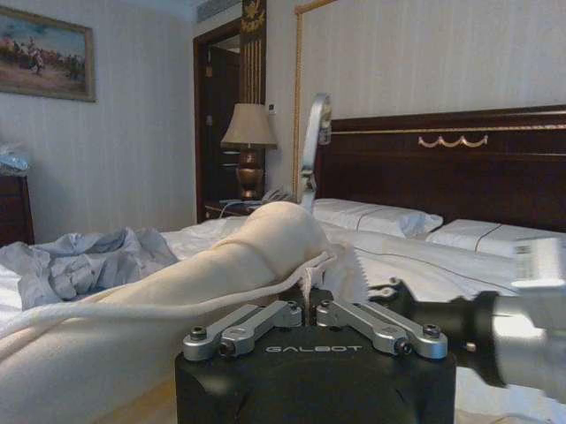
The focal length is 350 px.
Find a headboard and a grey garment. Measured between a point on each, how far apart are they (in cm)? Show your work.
Headboard: pixel (484, 165), depth ~ 166.4 cm
Grey garment: pixel (69, 268), depth ~ 88.7 cm
Gap across the image ~ 155.6 cm
Depth gap = 166.4 - 88.7 = 77.7 cm
Distance = sqrt(gap across the image**2 + depth gap**2) = sqrt(155.6**2 + 77.7**2) = 173.9 cm
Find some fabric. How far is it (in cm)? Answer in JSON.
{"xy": [403, 223], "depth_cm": 168.7}
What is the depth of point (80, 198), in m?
3.08
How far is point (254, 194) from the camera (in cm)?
271.7
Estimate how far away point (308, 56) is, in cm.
244.6
